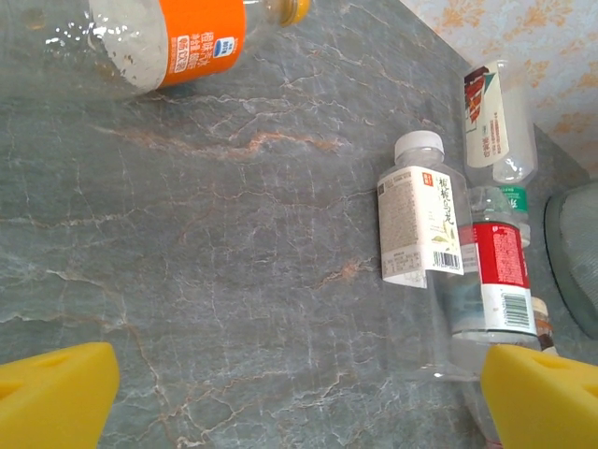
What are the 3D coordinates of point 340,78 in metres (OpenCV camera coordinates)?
(0.041, -0.130, 0.324)

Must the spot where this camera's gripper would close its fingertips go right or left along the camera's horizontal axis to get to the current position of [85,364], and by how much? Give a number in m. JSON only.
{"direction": "left", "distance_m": 0.049}

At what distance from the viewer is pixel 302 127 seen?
282 millimetres

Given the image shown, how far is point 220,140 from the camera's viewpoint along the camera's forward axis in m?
0.237

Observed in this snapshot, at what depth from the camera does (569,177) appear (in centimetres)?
60.4

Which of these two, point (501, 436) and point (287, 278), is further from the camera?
point (287, 278)

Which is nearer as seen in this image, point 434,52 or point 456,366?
point 456,366

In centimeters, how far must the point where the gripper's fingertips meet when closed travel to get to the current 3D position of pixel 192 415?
12.2

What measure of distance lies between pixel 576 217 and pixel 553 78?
19.5cm

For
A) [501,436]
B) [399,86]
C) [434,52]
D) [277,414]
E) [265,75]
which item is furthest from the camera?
[434,52]

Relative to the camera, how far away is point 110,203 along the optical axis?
189 mm

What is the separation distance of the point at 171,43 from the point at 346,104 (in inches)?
7.18

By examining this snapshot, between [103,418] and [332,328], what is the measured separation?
176 mm

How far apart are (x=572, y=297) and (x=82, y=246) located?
54.1 cm

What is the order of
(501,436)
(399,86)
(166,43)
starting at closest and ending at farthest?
(501,436) → (166,43) → (399,86)

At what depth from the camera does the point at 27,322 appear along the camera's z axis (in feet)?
0.516

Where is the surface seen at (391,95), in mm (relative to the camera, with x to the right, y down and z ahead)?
(96, -128, 362)

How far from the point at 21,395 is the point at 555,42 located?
598 millimetres

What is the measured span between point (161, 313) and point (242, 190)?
0.090 meters

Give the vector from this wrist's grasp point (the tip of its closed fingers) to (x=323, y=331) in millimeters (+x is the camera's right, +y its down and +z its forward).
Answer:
(18, 36, 150)

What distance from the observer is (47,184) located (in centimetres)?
17.5

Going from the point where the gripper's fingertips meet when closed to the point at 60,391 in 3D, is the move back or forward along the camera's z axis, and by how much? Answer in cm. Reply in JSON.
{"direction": "back", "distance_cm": 1.9}

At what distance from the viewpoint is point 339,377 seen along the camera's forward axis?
0.792 feet

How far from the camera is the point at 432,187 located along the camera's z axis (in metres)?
0.275

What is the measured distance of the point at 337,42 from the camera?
13.20 inches

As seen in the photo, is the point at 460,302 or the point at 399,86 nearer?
the point at 460,302

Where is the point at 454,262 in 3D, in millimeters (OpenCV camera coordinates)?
(114, 26, 260)
